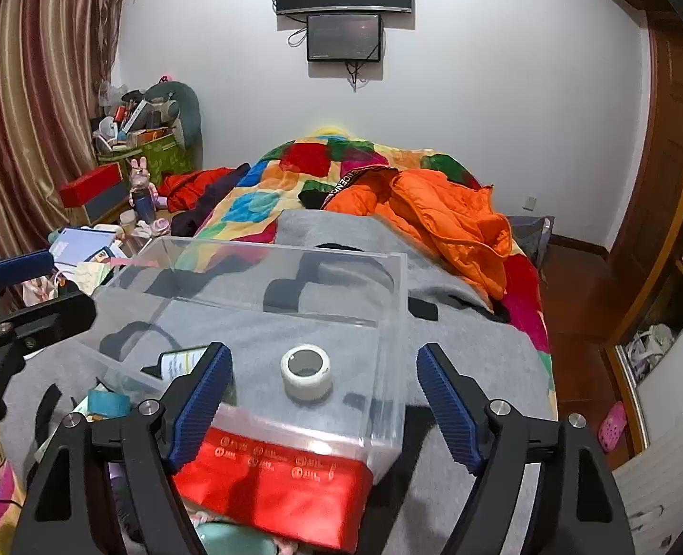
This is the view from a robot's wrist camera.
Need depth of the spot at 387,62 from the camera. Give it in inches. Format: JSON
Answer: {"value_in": 50.0}
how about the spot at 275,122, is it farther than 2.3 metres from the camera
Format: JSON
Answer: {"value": false}
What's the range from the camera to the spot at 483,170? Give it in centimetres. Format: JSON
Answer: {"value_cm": 156.6}
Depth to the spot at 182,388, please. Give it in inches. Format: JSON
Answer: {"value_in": 3.1}
